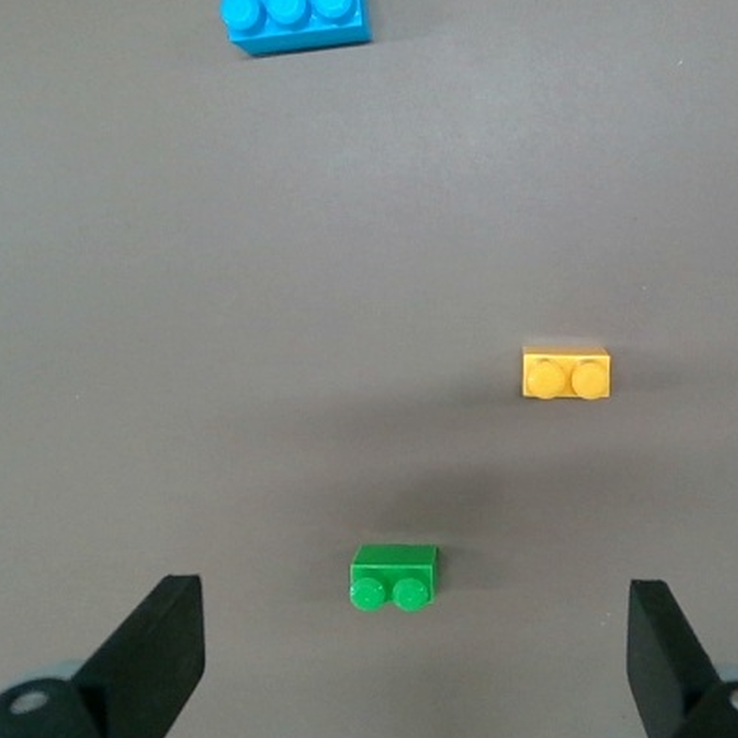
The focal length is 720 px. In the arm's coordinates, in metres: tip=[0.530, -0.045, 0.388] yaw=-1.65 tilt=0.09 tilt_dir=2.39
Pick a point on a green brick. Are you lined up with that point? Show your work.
Green brick: at (394, 578)
Where the gripper would land: (478, 324)
Gap right in the picture: about -0.066 m
Gap up in the picture: about -0.186 m
Picture right, in the arm's axes = (cos(yaw), sin(yaw)) = (cos(-1.65), sin(-1.65)) = (-0.079, -0.997)
Picture up, in the arm's axes = (-sin(yaw), cos(yaw)) = (0.997, -0.079)
Move = gap right * picture right + gap up * picture up = -0.066 * (-0.079, -0.997) + (-0.186) * (0.997, -0.079) = (-0.180, 0.080) m
New position = tip + move = (0.530, -0.045) + (-0.180, 0.080) = (0.350, 0.035) m
Length of the move = sqrt((-0.180)^2 + 0.080^2) = 0.197 m
Lined up (within 0.02 m)? 0.197 >= 0.02, so no
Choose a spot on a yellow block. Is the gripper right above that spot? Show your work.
Yellow block: at (569, 375)
Where the gripper would land: (478, 324)
Gap right in the picture: about 0.066 m
Gap up in the picture: about -0.031 m
Picture right, in the arm's axes = (cos(yaw), sin(yaw)) = (cos(-1.65), sin(-1.65)) = (-0.079, -0.997)
Picture up, in the arm's axes = (-sin(yaw), cos(yaw)) = (0.997, -0.079)
Move = gap right * picture right + gap up * picture up = 0.066 * (-0.079, -0.997) + (-0.031) * (0.997, -0.079) = (-0.036, -0.063) m
New position = tip + move = (0.530, -0.045) + (-0.036, -0.063) = (0.494, -0.108) m
Length of the move = sqrt((-0.036)^2 + (-0.063)^2) = 0.073 m
Lined up (within 0.02 m)? 0.073 >= 0.02, so no
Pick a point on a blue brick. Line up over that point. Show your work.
Blue brick: at (295, 15)
Where the gripper would land: (478, 324)
Gap right in the picture: about -0.118 m
Gap up in the picture: about 0.218 m
Picture right, in the arm's axes = (cos(yaw), sin(yaw)) = (cos(-1.65), sin(-1.65)) = (-0.079, -0.997)
Picture up, in the arm's axes = (-sin(yaw), cos(yaw)) = (0.997, -0.079)
Move = gap right * picture right + gap up * picture up = -0.118 * (-0.079, -0.997) + 0.218 * (0.997, -0.079) = (0.227, 0.100) m
New position = tip + move = (0.530, -0.045) + (0.227, 0.100) = (0.757, 0.055) m
Length of the move = sqrt(0.227^2 + 0.100^2) = 0.248 m
Lined up already (within 0.02 m)? 0.248 >= 0.02, so no
